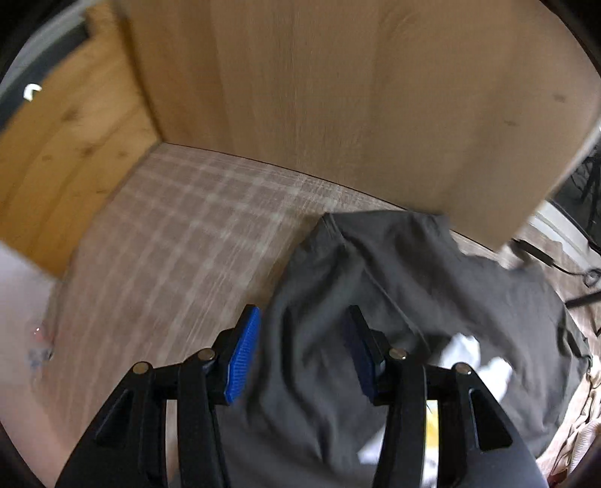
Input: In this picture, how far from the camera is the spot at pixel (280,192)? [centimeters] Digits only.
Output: 24.8
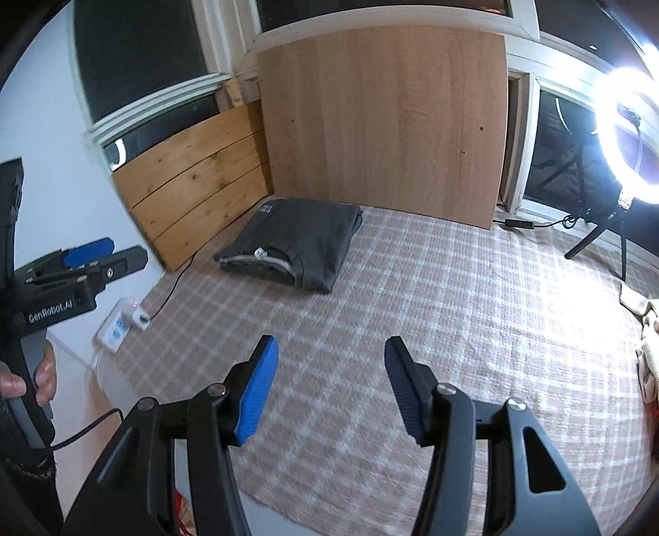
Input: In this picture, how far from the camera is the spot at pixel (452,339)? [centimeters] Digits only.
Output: 30.5
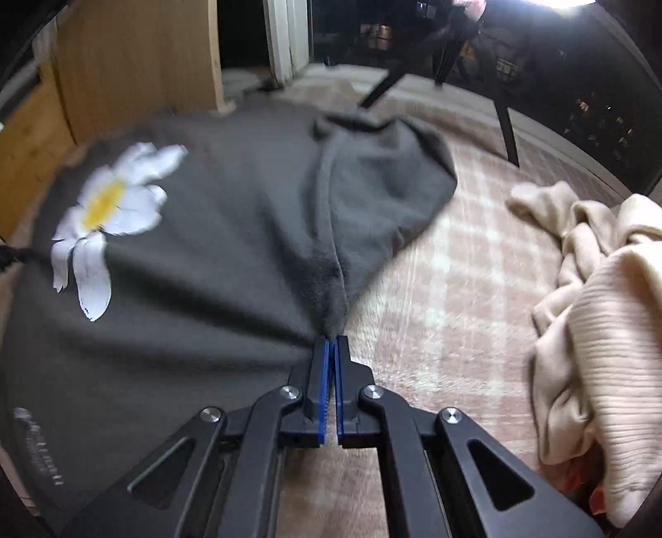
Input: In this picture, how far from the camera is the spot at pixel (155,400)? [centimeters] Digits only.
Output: 9.9
